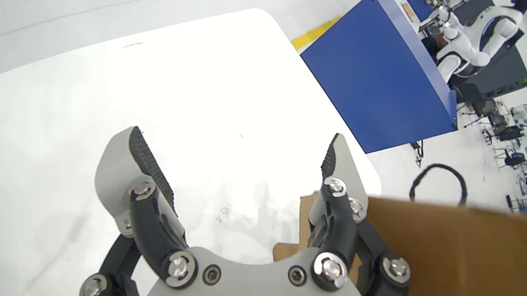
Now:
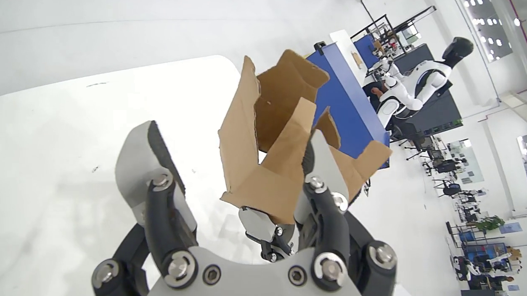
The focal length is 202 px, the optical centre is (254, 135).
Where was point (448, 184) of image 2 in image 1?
[510, 154]
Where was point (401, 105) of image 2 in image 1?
[463, 61]
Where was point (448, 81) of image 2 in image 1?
[519, 30]
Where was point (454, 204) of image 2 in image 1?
[515, 175]
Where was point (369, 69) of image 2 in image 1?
[421, 22]
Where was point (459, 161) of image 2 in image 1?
[524, 127]
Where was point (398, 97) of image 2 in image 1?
[460, 52]
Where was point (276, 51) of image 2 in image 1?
[312, 13]
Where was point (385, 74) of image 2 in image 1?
[444, 25]
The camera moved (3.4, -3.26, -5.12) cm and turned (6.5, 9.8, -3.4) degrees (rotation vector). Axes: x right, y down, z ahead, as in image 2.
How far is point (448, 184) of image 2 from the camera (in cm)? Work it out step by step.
Match in image 1: (510, 154)
Lens distortion: too large to triangulate
Estimated depth: about 569.4 cm
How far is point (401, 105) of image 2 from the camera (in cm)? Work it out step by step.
Match in image 1: (463, 61)
Lens distortion: too large to triangulate
Estimated depth: about 205.1 cm
